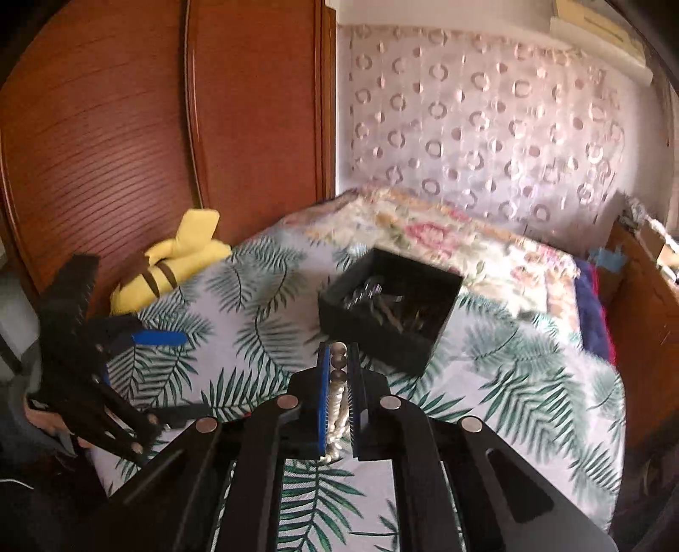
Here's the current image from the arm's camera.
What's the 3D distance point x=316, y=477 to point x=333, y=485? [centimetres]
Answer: 1.5 centimetres.
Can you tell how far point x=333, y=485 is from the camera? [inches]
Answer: 6.6 inches.
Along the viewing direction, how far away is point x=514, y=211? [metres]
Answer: 1.596 metres.
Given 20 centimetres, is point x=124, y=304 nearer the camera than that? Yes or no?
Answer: No.
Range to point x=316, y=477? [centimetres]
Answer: 17.3 centimetres.
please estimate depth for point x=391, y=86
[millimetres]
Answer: 1582 millimetres.
